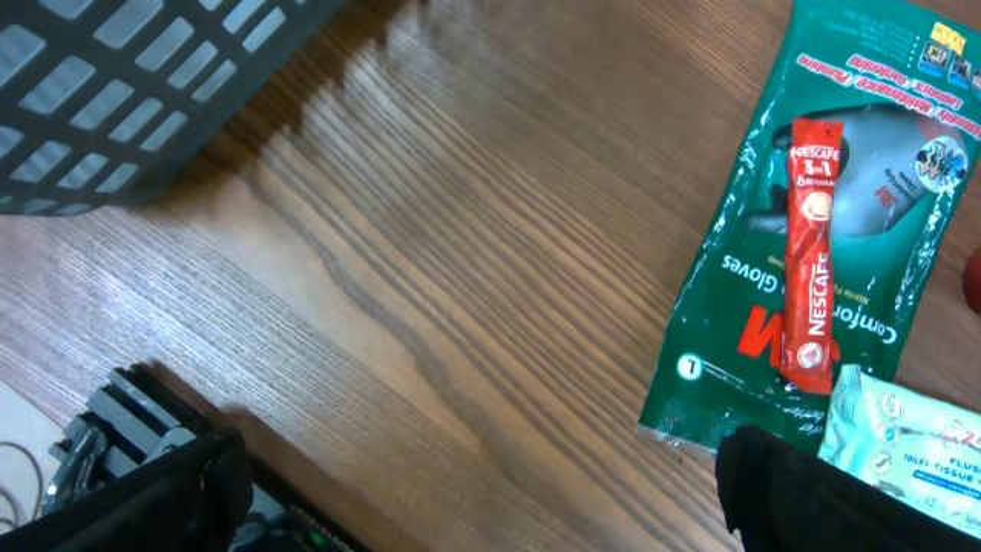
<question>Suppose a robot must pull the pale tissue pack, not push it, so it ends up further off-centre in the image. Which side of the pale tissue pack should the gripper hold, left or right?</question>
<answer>right</answer>
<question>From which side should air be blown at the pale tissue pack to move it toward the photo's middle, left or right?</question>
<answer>right</answer>
